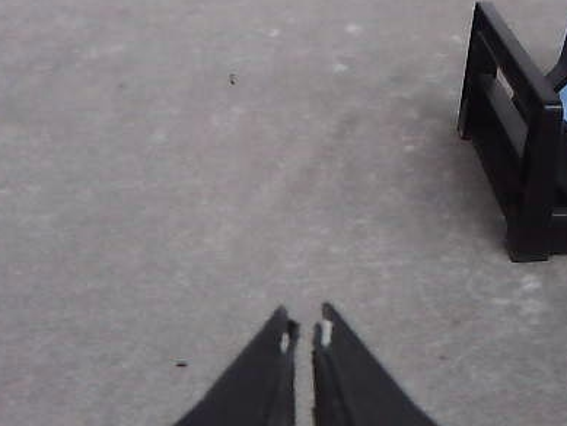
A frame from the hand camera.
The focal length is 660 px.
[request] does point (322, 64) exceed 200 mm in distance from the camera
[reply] yes
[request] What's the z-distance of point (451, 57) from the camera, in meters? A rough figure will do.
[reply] 0.48 m
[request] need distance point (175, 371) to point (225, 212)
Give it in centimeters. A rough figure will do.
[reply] 10 cm
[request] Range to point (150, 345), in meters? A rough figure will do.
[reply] 0.27 m
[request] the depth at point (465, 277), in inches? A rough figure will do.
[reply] 12 in
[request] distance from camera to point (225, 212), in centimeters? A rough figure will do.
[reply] 34 cm
